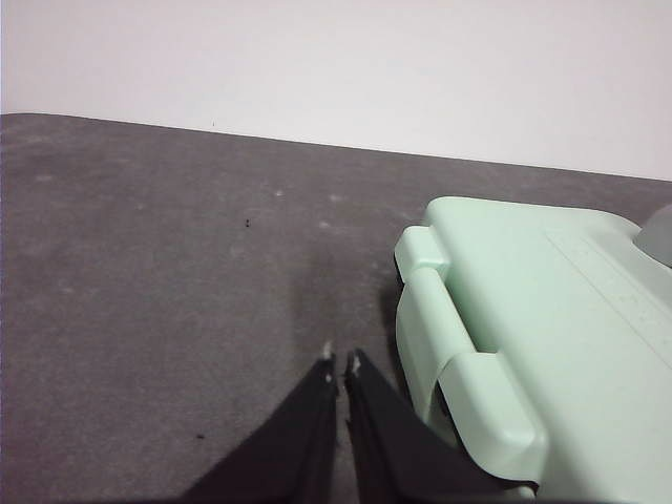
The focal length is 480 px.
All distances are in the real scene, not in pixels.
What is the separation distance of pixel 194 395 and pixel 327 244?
0.679 feet

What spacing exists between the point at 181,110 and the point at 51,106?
168 millimetres

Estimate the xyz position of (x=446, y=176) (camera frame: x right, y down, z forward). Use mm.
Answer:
(142, -105, 660)

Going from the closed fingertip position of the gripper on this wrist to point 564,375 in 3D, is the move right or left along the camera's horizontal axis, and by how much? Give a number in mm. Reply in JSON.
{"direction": "right", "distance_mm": 90}

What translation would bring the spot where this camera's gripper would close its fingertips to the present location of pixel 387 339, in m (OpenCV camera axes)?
(0.030, 0.033, 0.217)

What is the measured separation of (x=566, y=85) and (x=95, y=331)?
0.692 metres

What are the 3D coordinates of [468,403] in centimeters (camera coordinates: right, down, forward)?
(5.2, 6.3, 19.8)

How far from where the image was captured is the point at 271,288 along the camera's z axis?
14.68 inches

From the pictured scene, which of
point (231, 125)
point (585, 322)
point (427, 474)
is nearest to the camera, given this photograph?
point (427, 474)

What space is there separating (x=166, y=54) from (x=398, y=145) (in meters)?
0.344

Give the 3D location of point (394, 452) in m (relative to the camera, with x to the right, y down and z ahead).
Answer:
(0.008, 0.032, 0.076)

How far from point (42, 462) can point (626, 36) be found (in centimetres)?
80.9

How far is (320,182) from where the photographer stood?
578mm

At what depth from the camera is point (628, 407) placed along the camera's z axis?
0.611 feet

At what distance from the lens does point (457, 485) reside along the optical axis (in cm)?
6.8

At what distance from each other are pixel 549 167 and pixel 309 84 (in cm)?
40.6

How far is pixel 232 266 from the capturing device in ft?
1.283

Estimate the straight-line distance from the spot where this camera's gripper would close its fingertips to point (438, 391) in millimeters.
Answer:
122

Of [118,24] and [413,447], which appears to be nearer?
[413,447]

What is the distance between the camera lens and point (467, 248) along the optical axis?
289 millimetres

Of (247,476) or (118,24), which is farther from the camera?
(118,24)

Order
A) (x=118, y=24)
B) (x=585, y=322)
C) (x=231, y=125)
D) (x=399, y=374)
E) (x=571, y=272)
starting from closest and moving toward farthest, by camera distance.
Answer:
1. (x=585, y=322)
2. (x=571, y=272)
3. (x=399, y=374)
4. (x=118, y=24)
5. (x=231, y=125)

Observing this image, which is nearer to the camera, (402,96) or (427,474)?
(427,474)

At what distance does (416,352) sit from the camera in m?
0.264

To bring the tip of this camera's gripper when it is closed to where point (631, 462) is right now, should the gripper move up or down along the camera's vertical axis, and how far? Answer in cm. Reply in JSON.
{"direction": "down", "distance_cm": 4.3}

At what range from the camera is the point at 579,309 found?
0.796ft

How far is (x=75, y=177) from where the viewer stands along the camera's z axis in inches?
19.31
